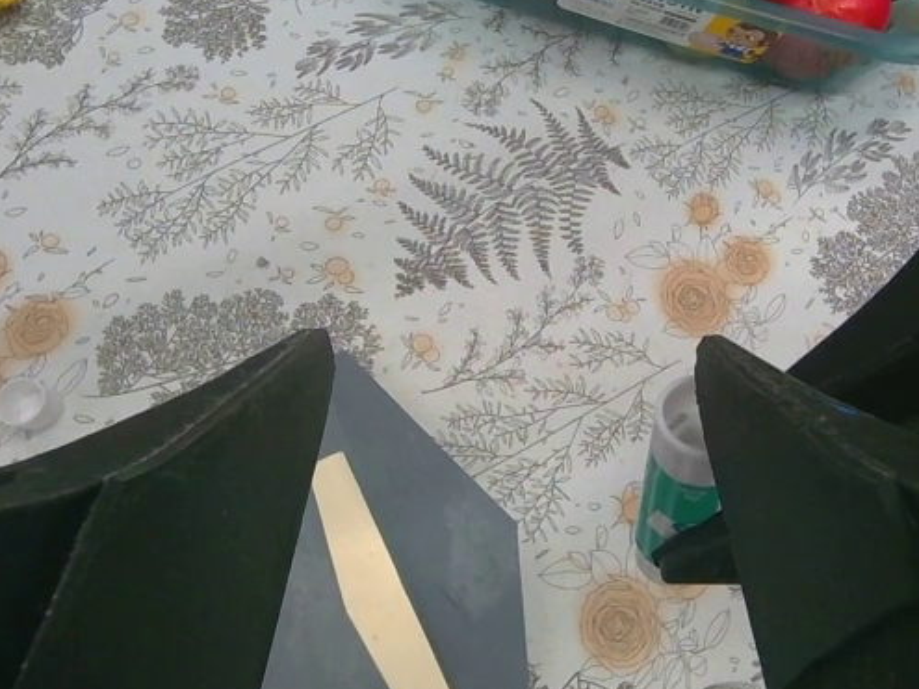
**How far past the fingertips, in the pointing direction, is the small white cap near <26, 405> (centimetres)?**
7.1

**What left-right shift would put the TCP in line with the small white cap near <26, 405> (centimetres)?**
left: 21.5

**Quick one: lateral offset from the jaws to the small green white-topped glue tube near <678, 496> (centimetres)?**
right: 3.6

